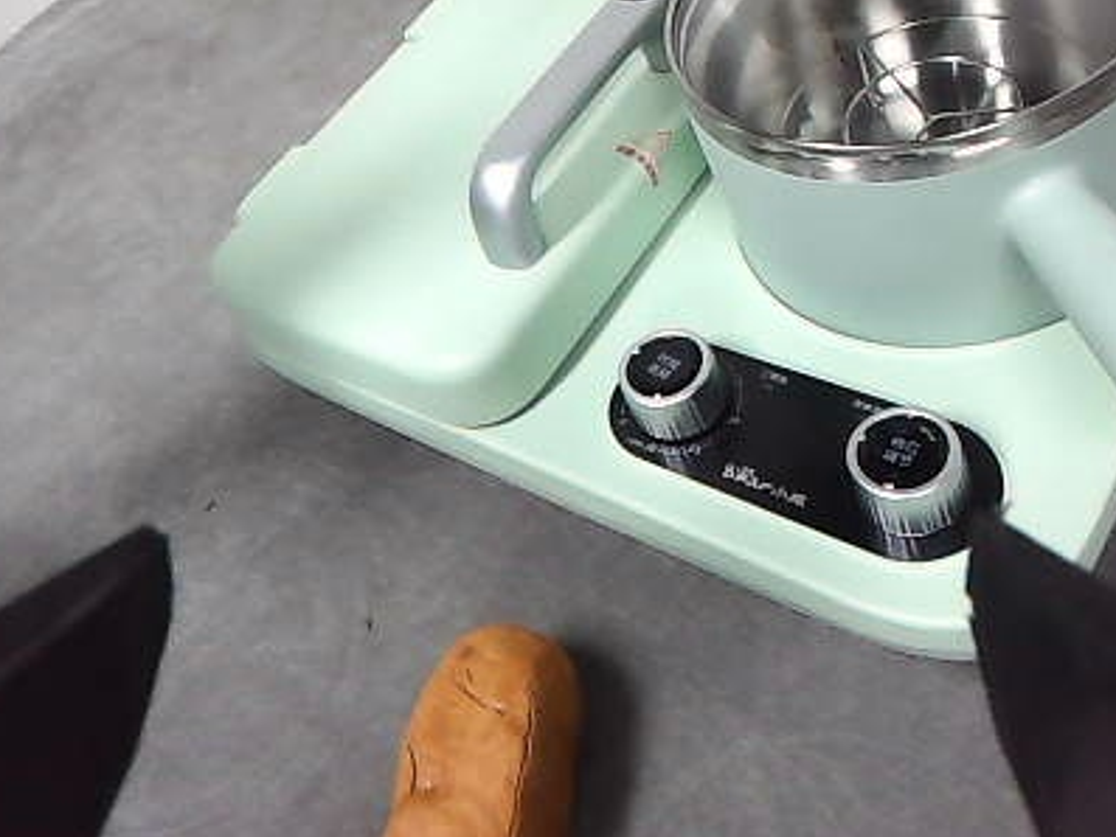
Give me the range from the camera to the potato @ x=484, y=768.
14.8 inches

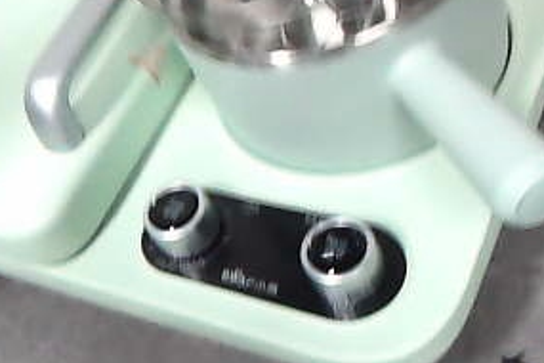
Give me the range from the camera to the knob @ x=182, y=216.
15.9 inches

